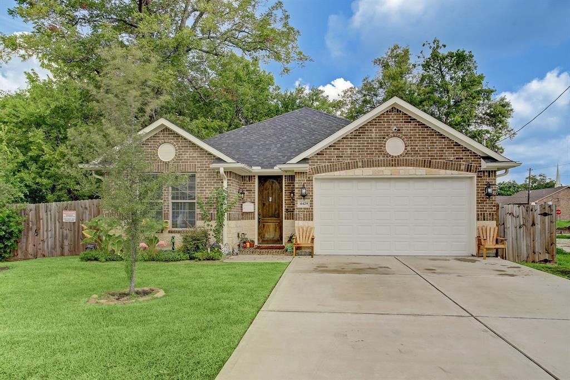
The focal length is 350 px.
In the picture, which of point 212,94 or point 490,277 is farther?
point 212,94

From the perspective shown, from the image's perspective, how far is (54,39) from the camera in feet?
55.8

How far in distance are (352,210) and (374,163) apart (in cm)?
168

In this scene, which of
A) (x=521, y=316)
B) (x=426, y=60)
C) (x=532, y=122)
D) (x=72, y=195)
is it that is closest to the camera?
(x=521, y=316)

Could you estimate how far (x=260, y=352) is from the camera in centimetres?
385

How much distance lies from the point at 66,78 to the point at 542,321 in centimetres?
2127

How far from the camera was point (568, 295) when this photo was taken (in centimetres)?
631

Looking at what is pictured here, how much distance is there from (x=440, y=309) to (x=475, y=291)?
1.61m

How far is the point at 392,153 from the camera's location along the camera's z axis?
11.1 m

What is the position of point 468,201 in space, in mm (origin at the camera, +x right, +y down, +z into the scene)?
(5825, 380, 11000)

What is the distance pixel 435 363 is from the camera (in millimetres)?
3604

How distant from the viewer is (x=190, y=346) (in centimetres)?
395

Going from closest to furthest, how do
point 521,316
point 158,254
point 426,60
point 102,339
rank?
point 102,339, point 521,316, point 158,254, point 426,60

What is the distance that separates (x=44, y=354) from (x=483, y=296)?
21.7 feet

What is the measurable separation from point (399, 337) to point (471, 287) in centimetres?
335

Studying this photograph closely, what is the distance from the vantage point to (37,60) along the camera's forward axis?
17156 mm

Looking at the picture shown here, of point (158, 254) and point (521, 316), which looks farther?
point (158, 254)

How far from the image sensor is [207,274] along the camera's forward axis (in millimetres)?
8039

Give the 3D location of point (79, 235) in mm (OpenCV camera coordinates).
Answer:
(-7231, 1599, 12211)

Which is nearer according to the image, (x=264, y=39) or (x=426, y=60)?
(x=264, y=39)

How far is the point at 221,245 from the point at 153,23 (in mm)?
12310

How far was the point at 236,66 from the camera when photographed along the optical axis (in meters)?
20.5

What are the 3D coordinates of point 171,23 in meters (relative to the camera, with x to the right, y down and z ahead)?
(-6.14, -8.99, 18.69)
